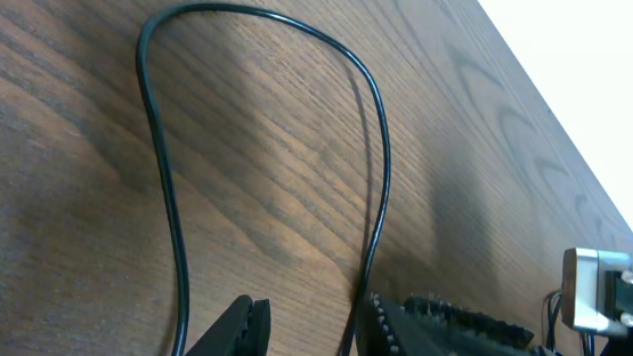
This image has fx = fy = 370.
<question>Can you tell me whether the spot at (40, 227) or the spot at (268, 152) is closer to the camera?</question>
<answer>The spot at (40, 227) sits closer.</answer>
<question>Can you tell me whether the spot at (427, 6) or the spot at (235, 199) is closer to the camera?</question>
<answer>The spot at (235, 199) sits closer.</answer>
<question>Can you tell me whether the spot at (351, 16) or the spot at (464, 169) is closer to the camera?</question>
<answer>The spot at (351, 16) sits closer.</answer>
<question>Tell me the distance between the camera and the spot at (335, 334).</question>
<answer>It's roughly 22.2 centimeters from the lens.</answer>
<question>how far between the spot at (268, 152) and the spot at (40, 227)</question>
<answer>approx 11.0 centimeters</answer>
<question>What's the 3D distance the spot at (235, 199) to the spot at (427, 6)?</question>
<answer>26.5 centimeters</answer>
